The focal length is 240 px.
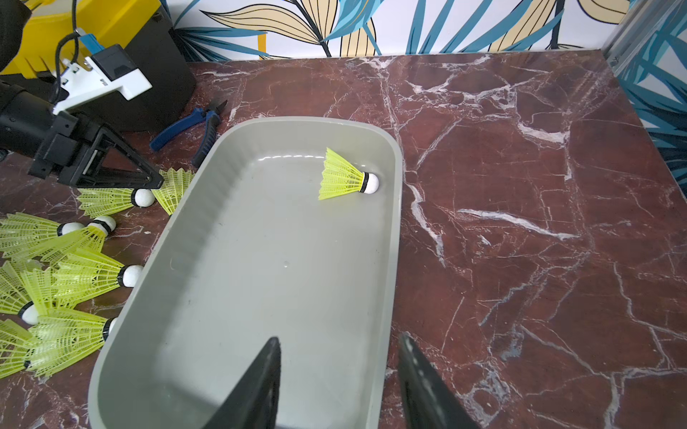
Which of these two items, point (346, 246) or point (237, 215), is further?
point (237, 215)

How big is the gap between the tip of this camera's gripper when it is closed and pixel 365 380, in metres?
0.173

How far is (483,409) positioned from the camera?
21.9 centimetres

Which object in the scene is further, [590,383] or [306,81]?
[306,81]

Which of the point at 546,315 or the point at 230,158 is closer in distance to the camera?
the point at 546,315

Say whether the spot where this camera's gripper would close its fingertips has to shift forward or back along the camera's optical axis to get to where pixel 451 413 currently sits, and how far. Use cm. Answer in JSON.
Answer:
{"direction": "back", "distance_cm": 3.5}

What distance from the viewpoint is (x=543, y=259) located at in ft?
0.892

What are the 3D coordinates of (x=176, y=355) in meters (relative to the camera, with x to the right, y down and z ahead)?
(-0.180, 0.150, 0.269)

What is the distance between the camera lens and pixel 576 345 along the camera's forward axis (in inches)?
9.16

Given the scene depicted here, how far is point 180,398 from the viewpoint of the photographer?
248mm

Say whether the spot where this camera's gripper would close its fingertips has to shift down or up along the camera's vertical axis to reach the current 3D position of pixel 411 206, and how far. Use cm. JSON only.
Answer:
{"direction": "up", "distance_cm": 5.7}

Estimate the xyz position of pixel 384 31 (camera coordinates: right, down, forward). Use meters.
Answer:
(0.093, -0.337, 0.482)

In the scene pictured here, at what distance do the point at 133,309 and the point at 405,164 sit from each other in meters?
0.362

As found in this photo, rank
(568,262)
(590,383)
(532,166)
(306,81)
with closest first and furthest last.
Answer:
(590,383) < (568,262) < (532,166) < (306,81)

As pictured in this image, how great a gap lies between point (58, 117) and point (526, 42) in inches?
27.74

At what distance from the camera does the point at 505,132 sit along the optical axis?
0.360 meters

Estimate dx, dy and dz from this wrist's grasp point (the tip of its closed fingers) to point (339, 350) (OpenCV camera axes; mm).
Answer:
(1, 85, 157)

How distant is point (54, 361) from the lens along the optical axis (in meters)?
0.266

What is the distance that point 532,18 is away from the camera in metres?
0.428

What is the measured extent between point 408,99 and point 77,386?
575mm

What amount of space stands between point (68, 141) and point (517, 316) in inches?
19.27

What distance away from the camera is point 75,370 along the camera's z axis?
28.0 cm

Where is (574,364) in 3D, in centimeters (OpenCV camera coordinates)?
(22.2, 13.4, 22.6)

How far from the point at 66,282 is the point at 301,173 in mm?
305

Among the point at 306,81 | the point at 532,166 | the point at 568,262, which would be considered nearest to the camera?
the point at 568,262

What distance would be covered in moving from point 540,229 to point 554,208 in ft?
0.120

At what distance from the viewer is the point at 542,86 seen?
394 mm
